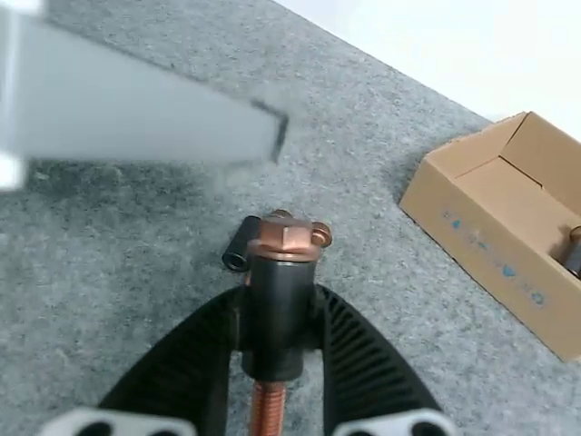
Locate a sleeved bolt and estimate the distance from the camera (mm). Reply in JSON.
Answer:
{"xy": [275, 341], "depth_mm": 111}

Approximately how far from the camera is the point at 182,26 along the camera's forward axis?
44.7 cm

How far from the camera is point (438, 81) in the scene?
0.452 metres

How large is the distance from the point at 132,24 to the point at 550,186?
43.8 centimetres

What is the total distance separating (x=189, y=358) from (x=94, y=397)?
132 mm

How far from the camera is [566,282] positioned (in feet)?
0.763

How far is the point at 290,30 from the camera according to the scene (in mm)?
490

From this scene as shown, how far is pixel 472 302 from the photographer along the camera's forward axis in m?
0.269

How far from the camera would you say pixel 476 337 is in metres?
0.251

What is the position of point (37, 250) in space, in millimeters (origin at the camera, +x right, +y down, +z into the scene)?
(-150, 18, 233)

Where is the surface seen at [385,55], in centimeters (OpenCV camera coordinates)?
(9.7, -18.8, 47.5)

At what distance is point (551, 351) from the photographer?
0.255 meters

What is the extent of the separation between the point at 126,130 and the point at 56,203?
0.202m

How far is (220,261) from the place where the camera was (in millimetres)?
252

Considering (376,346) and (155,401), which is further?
(376,346)

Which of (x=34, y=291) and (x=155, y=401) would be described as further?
(x=34, y=291)

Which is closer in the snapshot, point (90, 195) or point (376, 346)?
point (376, 346)

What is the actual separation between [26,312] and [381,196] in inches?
9.49
